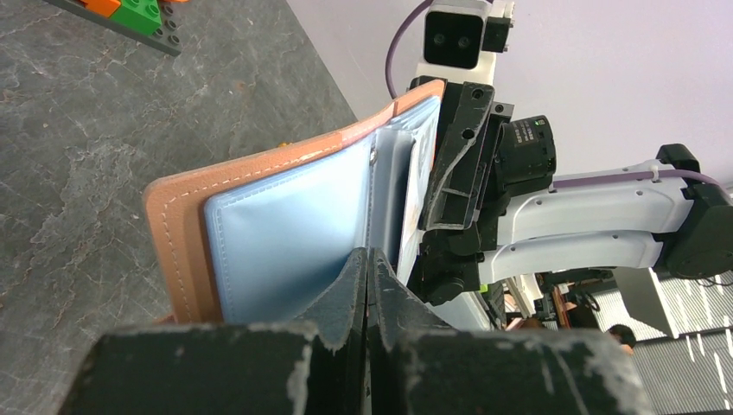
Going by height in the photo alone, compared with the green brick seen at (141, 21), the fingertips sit lower.
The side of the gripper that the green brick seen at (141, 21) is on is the left.
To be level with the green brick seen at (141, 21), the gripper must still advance 22.7 centimetres.
